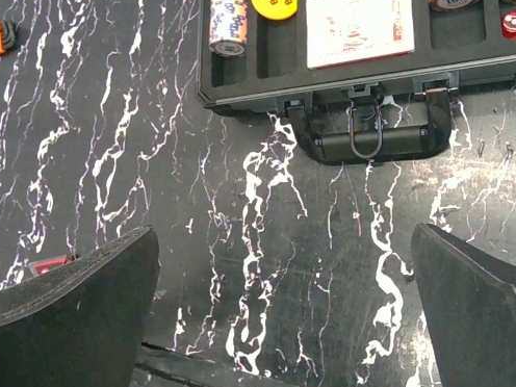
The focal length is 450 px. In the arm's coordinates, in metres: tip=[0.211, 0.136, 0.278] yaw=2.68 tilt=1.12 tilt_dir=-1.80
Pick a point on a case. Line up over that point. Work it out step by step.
Case: pixel (262, 81)
Spot straight below the gripper: (418, 249)
Gap right in the picture ≈ -0.121 m
Gap up in the picture ≈ 0.153 m
Picture right, in the arm's axes = (cos(yaw), sin(yaw)) = (cos(2.68), sin(2.68)) = (-0.895, 0.445)
Picture up, in the arm's axes = (-sin(yaw), cos(yaw)) = (-0.445, -0.895)
Move = gap right × picture right + gap up × picture up = -0.121 × (-0.895, 0.445) + 0.153 × (-0.445, -0.895) = (0.040, -0.191) m
Target = tip + move = (0.211, 0.136) + (0.040, -0.191) = (0.251, -0.055) m
Length of the move = √(0.040² + (-0.191)²) = 0.195 m
Lined up already (within 0.02 m)? 0.195 ≥ 0.02, so no
